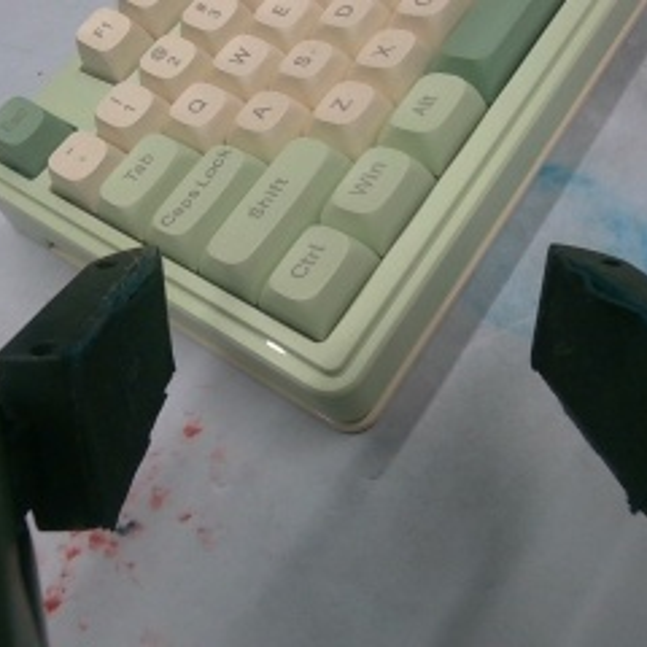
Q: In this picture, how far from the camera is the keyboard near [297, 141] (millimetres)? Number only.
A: 139
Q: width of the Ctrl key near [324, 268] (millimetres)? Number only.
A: 17
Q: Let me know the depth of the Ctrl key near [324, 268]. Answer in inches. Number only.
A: 4.8
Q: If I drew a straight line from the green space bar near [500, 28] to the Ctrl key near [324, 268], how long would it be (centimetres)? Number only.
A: 7.4
